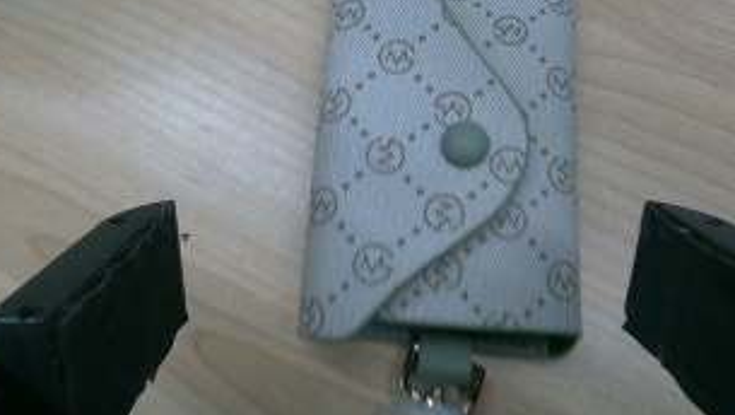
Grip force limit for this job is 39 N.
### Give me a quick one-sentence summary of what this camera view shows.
A small monogram-patterned pouch with a flap and a metal clasp at its lower end lies on a light wood-grain surface between two gripper jaws.

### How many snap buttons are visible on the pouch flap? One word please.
One

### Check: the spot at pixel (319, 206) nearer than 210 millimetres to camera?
Yes

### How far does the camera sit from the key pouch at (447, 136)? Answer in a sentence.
The key pouch at (447, 136) sits 115 millimetres from the camera.

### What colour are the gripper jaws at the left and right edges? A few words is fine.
Black

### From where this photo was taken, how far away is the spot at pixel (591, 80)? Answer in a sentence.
The spot at pixel (591, 80) appears at a camera distance of 148 millimetres.

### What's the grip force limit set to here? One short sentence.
The grip force limit is 39 N.

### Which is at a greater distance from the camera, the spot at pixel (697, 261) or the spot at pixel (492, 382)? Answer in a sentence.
Between the spot at pixel (697, 261) and the spot at pixel (492, 382), the one lying at greater depth is the spot at pixel (492, 382).

